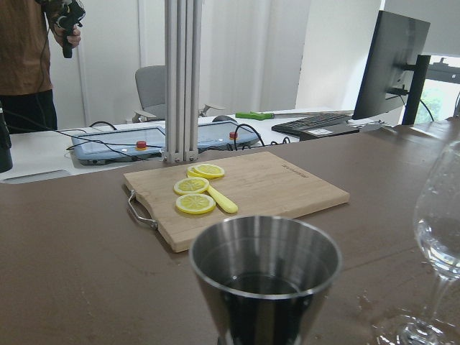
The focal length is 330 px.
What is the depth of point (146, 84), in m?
2.145
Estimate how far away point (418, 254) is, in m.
0.458
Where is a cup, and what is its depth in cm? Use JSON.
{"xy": [266, 269], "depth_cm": 21.5}
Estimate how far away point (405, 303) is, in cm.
36.9
